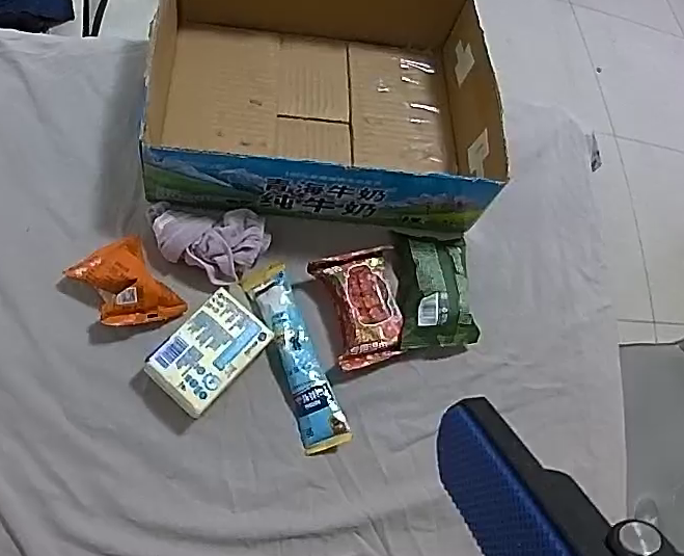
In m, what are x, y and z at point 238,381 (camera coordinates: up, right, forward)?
(-0.090, -0.087, 0.542)

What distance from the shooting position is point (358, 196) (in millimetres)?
575

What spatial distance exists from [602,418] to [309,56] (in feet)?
1.652

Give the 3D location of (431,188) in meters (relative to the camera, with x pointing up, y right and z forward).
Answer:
(0.077, 0.081, 0.563)

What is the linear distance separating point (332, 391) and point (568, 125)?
0.453 metres

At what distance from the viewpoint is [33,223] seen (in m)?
0.548

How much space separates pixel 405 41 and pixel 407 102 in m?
0.085

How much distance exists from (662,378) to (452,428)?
1029 millimetres

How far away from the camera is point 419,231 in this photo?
0.644 metres

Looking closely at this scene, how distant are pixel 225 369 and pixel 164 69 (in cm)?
31.1

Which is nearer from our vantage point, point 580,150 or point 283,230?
point 283,230

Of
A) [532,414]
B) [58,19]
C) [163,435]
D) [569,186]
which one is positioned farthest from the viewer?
[58,19]

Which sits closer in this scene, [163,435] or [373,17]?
[163,435]

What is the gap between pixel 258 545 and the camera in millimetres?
491

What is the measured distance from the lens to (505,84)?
5.820 feet

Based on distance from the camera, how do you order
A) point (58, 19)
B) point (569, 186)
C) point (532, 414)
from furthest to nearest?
point (58, 19)
point (569, 186)
point (532, 414)

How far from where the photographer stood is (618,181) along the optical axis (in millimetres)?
1735

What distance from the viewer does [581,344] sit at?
638mm

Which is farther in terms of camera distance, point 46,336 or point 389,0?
point 389,0

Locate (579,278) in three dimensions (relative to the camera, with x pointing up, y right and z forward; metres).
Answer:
(-0.005, 0.265, 0.670)

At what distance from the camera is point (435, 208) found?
1.958 feet

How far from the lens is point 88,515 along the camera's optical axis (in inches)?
18.24

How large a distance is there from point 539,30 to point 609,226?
27.62 inches
